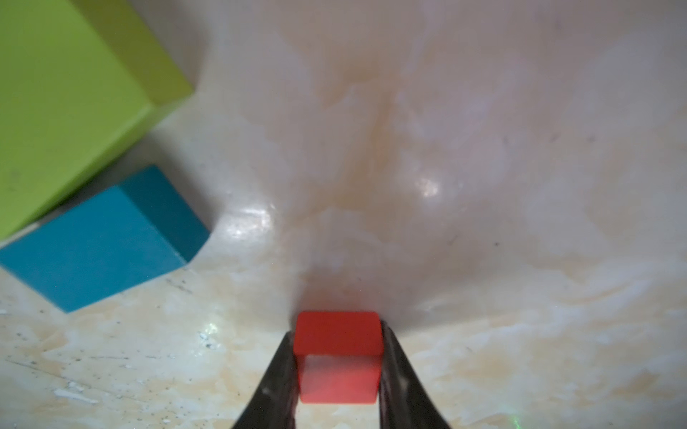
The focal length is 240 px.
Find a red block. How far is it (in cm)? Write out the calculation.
Position in the image: (337, 338)
Edges: (338, 311), (338, 403)
Apparent size = 403 - 311 = 92 px
Actual size ≈ 3.3 cm
Depth = focal length × actual size / apparent size = 240 × 3.3 / 92 = 8.6 cm
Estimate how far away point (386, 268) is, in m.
0.080
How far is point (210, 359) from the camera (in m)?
0.107
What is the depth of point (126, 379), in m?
0.117
